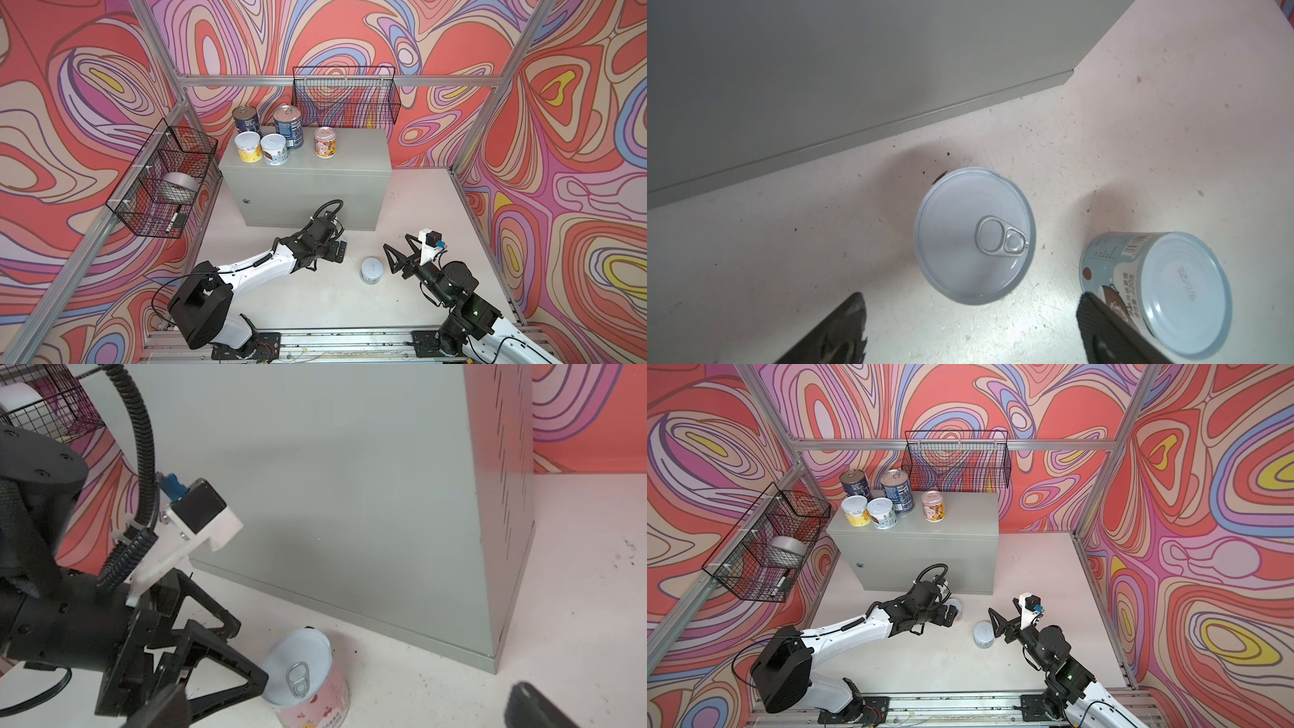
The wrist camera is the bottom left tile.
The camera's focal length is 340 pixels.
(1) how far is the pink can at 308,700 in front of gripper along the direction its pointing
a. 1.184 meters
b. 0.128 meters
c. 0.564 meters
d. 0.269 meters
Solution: b. 0.128 meters
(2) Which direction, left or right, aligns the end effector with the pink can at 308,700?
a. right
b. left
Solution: b. left
